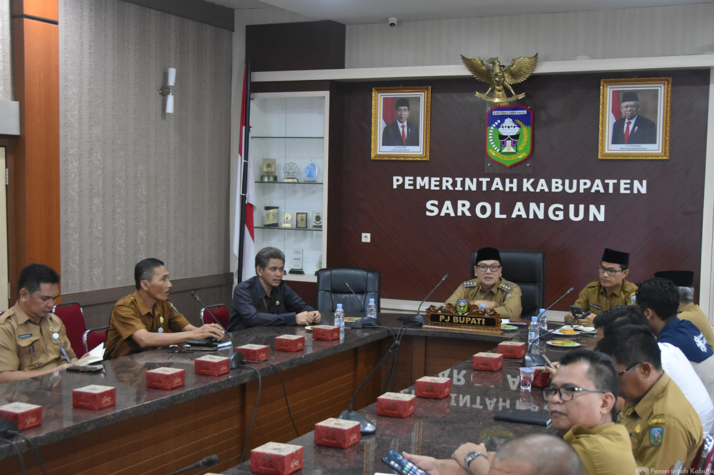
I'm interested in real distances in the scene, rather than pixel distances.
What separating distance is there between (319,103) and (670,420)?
4.64m

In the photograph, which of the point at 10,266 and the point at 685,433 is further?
the point at 10,266

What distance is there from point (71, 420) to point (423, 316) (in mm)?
2689

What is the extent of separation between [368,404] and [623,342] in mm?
2104

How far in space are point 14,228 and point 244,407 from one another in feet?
7.81

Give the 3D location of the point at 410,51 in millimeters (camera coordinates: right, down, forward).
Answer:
(456, -1571, 6128)

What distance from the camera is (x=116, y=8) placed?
5287 millimetres

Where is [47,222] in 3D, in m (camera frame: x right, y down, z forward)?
(-1.99, -0.10, 4.66)

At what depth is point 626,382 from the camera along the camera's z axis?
2334mm

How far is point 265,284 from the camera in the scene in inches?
176

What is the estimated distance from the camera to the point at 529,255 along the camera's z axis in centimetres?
501

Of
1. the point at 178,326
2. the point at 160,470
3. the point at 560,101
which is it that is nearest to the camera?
the point at 160,470

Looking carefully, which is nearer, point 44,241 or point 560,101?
point 44,241

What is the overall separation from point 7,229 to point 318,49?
2.96 metres

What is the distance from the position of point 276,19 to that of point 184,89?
3.50ft

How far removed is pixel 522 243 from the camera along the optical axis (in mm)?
5917

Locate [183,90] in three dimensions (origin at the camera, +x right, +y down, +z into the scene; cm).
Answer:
(-143, -122, 599)

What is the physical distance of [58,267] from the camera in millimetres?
4733

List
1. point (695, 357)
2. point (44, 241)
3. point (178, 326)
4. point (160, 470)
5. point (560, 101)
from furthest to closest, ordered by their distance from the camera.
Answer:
point (560, 101), point (44, 241), point (178, 326), point (695, 357), point (160, 470)

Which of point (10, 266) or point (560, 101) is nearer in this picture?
point (10, 266)

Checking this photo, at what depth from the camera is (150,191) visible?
5.70 metres

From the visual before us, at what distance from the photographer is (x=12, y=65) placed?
14.9ft

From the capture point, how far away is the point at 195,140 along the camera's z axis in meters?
6.15
